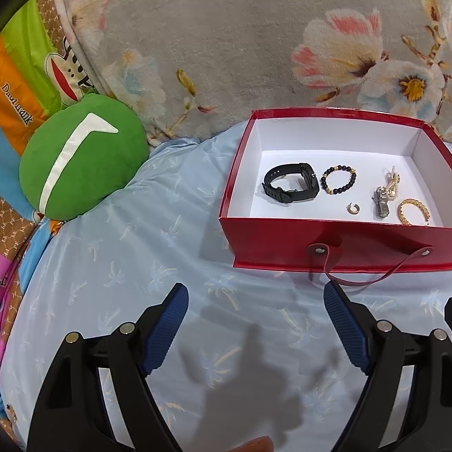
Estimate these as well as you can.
A grasp on the black watch requires a jaw opening of about eight centimetres.
From the black watch at pixel (284, 196) to the green cushion at pixel (93, 168) it is forty-two centimetres.
In camera coordinates, the red box has a depth of twenty centimetres.
